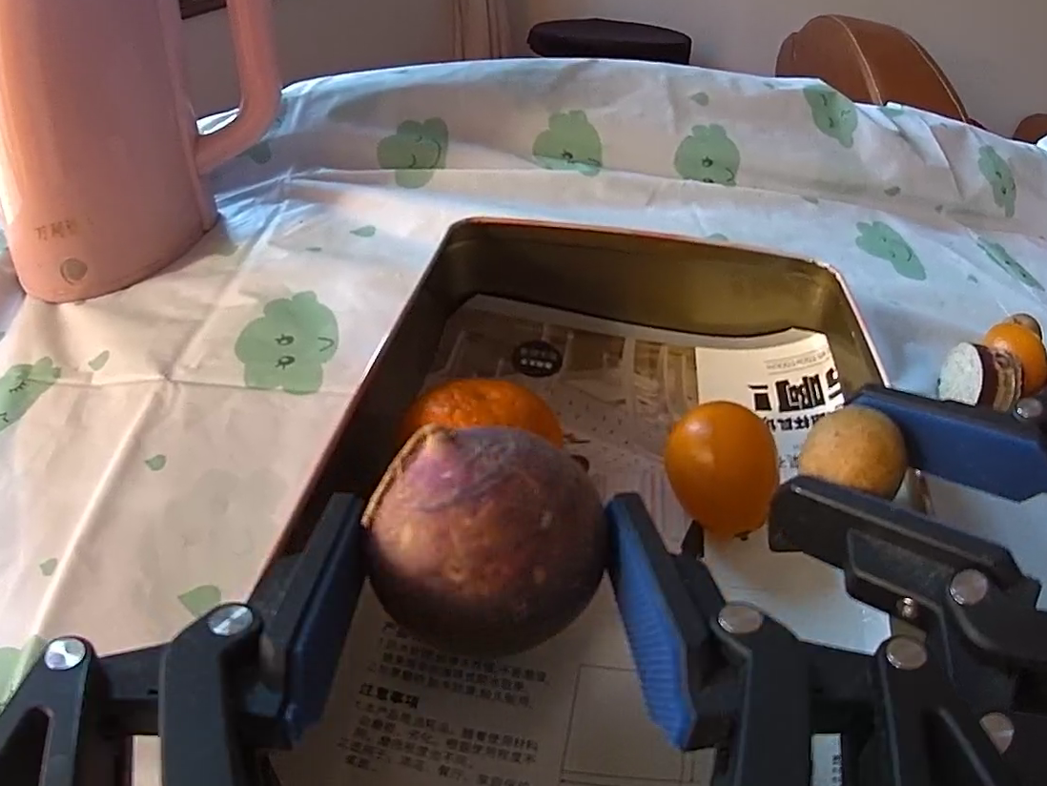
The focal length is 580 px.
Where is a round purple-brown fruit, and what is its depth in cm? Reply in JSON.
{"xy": [486, 543], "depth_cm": 9.5}
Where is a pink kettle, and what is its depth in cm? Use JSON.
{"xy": [106, 97], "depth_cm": 23.0}
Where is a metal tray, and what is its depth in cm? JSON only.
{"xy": [635, 241], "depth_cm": 20.7}
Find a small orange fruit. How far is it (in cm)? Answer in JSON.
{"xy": [721, 465], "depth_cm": 14.8}
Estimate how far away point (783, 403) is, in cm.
19.2
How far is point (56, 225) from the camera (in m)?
0.24
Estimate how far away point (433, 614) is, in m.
0.10
